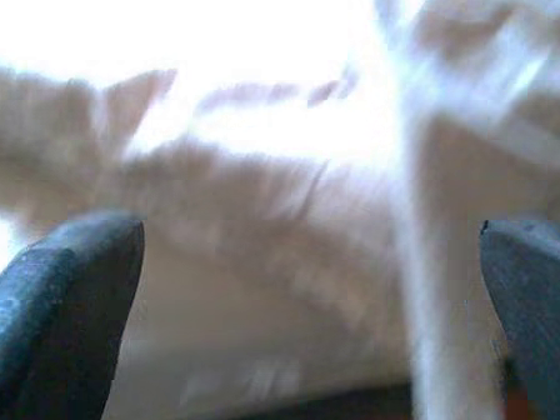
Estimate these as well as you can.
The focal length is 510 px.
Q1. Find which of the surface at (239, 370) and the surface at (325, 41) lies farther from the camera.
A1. The surface at (239, 370).

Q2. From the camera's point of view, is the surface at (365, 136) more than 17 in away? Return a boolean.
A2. False

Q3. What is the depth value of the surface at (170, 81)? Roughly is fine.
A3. 10 in.

